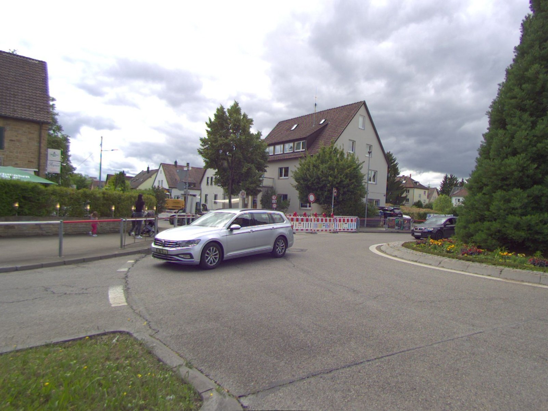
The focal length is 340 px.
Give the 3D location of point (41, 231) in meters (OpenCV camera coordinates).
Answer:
(-8.65, 0.94, 12.61)

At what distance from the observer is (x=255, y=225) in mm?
9796

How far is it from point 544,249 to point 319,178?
18.8 m

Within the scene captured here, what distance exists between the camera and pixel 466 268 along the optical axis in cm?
872

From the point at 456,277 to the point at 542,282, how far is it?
1.79m

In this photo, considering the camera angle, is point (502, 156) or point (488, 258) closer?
point (488, 258)

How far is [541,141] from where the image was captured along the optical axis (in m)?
10.2

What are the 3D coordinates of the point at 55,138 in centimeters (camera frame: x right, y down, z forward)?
(-2535, -745, 3931)

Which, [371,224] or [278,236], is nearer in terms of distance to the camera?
[278,236]

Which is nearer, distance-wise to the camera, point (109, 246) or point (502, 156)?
point (109, 246)

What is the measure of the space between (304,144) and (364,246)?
24301 millimetres

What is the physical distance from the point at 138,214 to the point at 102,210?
2007 mm

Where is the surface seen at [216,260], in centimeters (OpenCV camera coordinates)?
(-146, 133, 853)

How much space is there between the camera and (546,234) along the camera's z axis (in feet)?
31.9

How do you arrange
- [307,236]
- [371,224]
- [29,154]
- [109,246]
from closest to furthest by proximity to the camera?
[109,246], [307,236], [29,154], [371,224]

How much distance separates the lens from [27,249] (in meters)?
9.25

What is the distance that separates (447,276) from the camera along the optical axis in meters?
7.63

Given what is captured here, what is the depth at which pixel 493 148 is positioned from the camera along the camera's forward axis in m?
11.6

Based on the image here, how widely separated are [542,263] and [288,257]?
657cm

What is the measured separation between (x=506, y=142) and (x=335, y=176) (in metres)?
16.4

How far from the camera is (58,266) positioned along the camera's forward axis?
7.69 metres

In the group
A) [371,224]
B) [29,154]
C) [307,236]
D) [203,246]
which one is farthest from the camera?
[371,224]

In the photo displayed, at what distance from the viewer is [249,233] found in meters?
9.49
